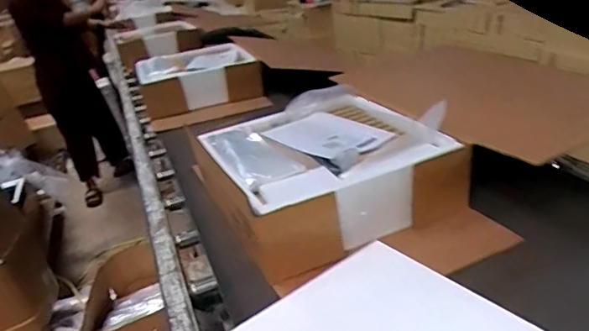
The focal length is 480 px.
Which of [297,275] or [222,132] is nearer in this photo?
[297,275]

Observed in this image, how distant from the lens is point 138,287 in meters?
1.771

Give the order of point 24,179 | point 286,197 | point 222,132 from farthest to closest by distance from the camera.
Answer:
point 24,179
point 222,132
point 286,197

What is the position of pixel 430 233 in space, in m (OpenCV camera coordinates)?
(0.284, 0.143, 1.010)

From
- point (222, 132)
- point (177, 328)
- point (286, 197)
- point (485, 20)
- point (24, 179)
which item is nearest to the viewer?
point (177, 328)

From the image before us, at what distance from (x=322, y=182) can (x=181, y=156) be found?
25.91 inches

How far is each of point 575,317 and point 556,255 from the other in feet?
0.401

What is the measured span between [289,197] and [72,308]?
5.098 ft

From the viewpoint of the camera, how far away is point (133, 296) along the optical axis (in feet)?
5.732

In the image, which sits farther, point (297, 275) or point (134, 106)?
point (134, 106)

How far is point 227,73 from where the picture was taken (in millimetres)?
1874

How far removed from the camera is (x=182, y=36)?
8.711 feet

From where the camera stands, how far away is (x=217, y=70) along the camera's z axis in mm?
1858

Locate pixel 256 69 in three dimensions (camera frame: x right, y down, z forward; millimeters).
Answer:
(-149, -375, 1889)

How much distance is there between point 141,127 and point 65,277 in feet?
2.728

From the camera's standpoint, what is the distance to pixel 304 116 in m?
1.289

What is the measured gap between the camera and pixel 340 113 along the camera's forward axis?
1272 millimetres

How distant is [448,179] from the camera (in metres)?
1.005

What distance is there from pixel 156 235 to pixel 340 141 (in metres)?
0.489

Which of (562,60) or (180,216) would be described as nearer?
(180,216)

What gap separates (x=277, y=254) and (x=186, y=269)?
0.855 ft

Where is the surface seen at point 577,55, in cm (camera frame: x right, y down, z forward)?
(123.3, -47.7, 210.8)

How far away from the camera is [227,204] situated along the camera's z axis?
3.500ft
